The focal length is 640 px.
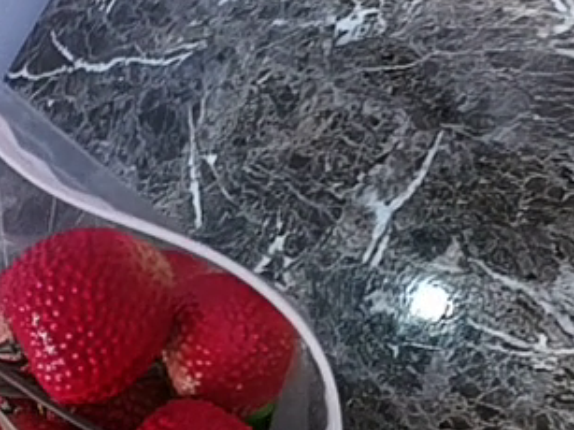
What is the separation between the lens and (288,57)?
36.3cm

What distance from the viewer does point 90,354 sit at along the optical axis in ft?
0.396

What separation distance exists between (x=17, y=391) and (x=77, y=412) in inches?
0.56

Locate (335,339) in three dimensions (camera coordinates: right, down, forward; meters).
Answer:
(0.021, 0.055, 0.280)

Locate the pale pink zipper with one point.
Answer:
[333,419]

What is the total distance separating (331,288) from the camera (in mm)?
291

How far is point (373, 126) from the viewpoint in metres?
0.311

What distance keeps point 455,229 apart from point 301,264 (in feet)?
0.254

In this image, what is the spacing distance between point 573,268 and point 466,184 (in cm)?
6.2

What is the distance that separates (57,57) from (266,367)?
478 mm

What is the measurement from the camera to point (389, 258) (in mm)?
280

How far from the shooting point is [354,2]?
0.348 m

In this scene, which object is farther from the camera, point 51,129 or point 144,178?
point 51,129

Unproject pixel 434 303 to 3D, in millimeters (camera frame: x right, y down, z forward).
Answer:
(61, 37, 260)

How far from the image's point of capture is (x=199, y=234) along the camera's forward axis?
1.156 ft

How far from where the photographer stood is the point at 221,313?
5.73 inches

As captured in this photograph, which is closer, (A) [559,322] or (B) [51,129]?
(A) [559,322]

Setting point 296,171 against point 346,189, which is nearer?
point 346,189
